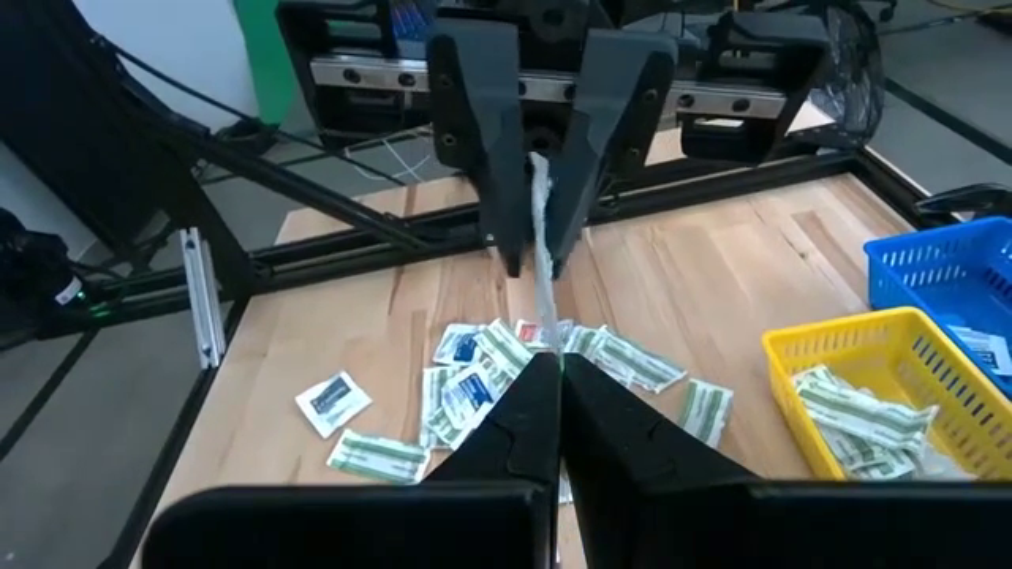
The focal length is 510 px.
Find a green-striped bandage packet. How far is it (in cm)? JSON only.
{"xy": [707, 397], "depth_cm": 40.0}
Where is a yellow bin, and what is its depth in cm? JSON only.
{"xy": [883, 348], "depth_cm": 37.5}
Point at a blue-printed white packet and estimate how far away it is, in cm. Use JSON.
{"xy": [332, 402], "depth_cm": 46.8}
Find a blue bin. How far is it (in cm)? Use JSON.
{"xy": [940, 269], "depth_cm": 42.4}
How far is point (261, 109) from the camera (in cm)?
314.7
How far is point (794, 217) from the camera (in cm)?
53.6
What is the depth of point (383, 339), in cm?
51.8
